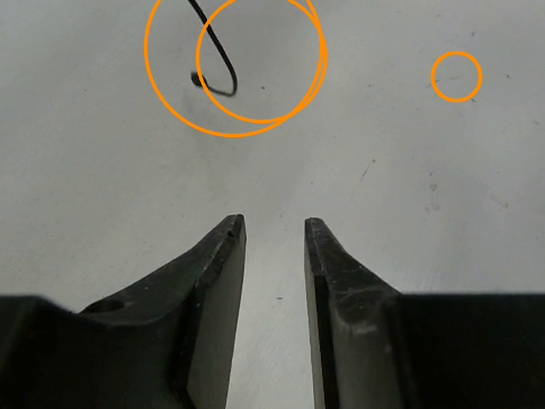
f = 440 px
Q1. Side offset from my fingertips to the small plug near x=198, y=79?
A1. left by 6.9 centimeters

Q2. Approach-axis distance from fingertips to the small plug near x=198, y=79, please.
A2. 19.2 centimeters

